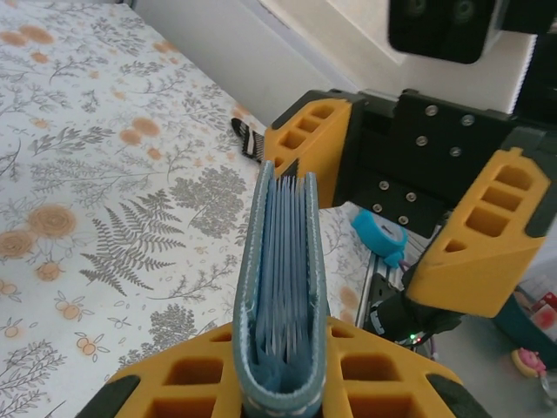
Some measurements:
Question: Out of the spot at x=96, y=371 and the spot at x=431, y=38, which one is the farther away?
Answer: the spot at x=96, y=371

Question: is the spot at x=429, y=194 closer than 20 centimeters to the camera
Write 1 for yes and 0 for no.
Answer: 1

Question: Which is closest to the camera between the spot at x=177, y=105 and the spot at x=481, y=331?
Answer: the spot at x=177, y=105

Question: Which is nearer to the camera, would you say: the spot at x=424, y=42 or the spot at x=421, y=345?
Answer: the spot at x=424, y=42

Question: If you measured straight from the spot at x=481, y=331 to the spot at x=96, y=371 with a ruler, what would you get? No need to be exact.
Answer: around 74 centimeters

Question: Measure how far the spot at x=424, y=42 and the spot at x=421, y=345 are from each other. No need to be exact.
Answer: around 52 centimeters

